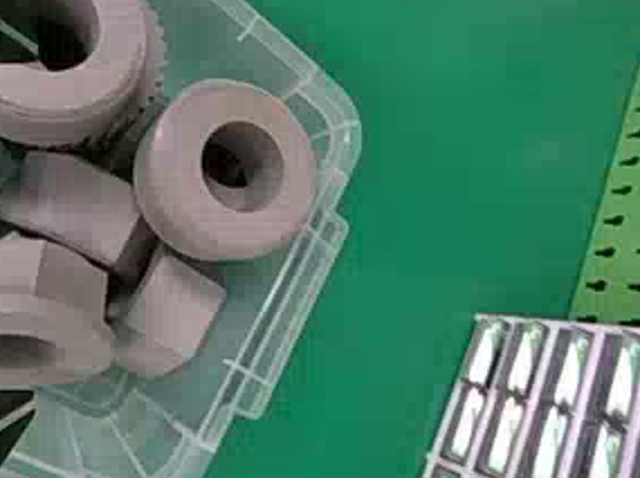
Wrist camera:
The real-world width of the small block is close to 5 cm.
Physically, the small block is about 8 cm in length.
